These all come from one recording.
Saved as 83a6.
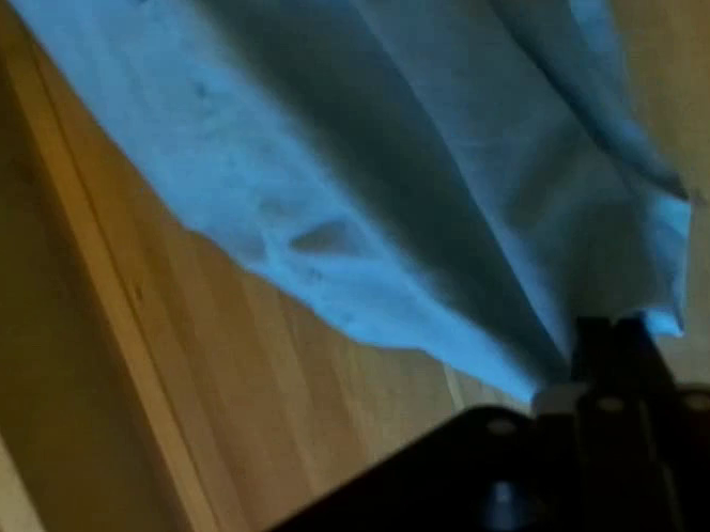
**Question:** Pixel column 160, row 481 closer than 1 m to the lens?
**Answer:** Yes

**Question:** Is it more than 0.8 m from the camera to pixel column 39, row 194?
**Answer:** No

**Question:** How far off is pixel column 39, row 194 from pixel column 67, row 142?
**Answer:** 0.045 m

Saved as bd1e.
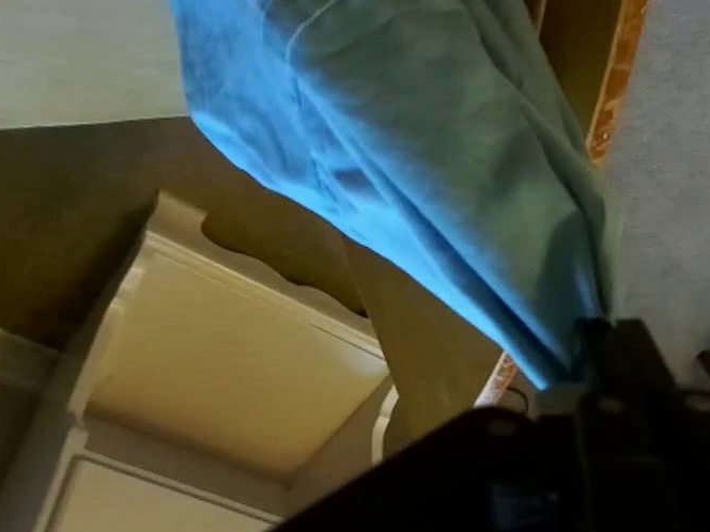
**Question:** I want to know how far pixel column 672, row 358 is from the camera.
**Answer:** 1.348 m

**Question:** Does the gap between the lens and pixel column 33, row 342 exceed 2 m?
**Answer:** No

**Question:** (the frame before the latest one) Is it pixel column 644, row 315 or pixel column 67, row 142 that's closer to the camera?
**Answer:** Pixel column 644, row 315

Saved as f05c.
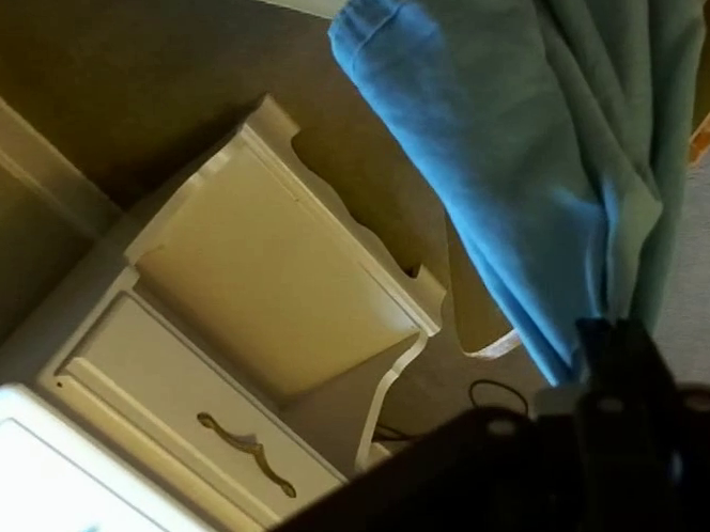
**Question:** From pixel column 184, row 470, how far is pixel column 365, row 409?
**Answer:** 0.410 m

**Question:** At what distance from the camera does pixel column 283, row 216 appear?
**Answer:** 1.202 m

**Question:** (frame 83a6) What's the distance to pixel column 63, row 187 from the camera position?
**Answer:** 0.568 m

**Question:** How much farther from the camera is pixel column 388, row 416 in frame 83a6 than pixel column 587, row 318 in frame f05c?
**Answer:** 0.292 m

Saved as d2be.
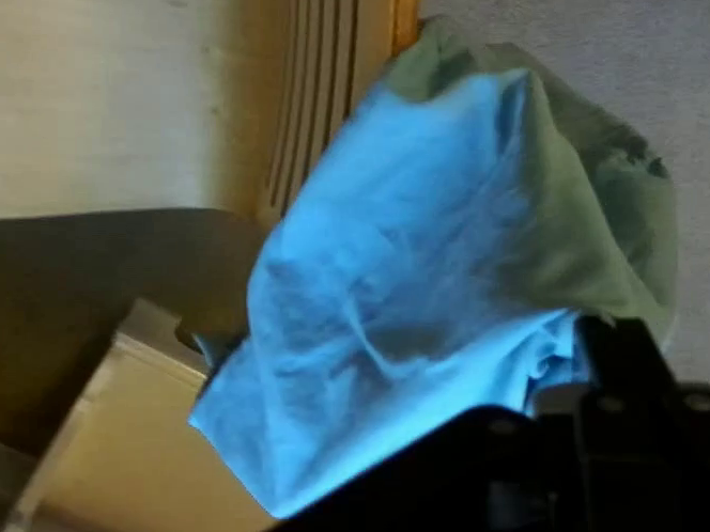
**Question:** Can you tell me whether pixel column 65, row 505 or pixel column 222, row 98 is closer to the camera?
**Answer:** Pixel column 222, row 98

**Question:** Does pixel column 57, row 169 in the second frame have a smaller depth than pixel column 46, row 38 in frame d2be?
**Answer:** No

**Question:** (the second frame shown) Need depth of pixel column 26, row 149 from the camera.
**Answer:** 1.149 m

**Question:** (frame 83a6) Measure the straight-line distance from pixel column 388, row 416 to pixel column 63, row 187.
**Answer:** 0.280 m

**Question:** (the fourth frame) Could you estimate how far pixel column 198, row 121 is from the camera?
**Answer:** 0.706 m

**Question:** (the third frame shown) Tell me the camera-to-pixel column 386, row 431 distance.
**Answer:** 1.527 m

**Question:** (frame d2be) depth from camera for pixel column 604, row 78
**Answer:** 1.053 m

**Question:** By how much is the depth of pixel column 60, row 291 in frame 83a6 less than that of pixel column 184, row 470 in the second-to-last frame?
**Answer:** 0.214 m

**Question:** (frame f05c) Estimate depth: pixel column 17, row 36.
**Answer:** 1.257 m

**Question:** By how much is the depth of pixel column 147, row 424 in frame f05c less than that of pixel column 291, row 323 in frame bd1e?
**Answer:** 0.392 m

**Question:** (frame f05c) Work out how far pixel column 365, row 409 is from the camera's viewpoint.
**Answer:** 1.161 m

